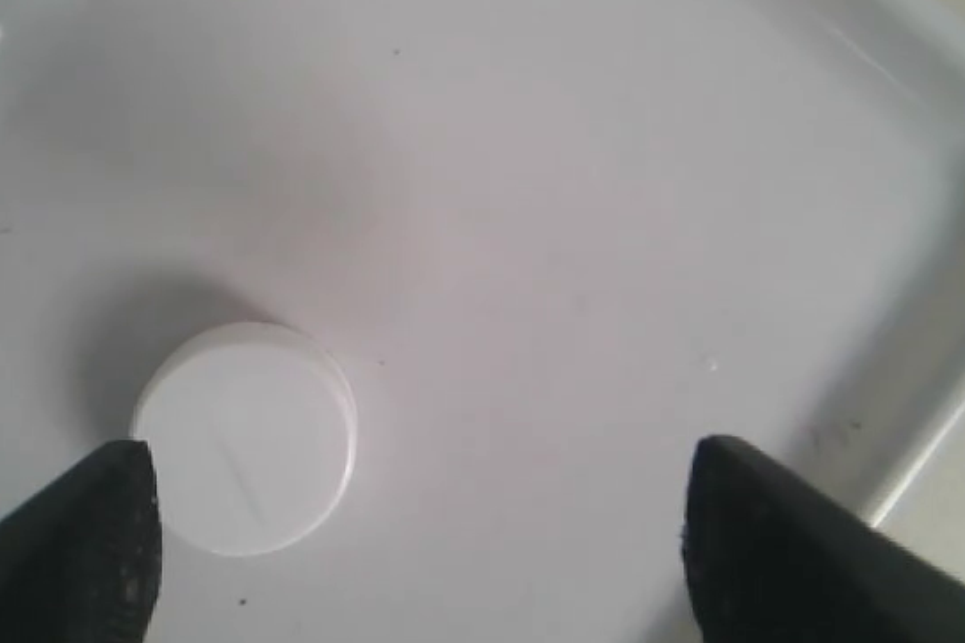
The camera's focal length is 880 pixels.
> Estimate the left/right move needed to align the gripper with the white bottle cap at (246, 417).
Something like 0.031 m to the left.
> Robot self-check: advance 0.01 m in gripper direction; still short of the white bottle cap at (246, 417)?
Yes.
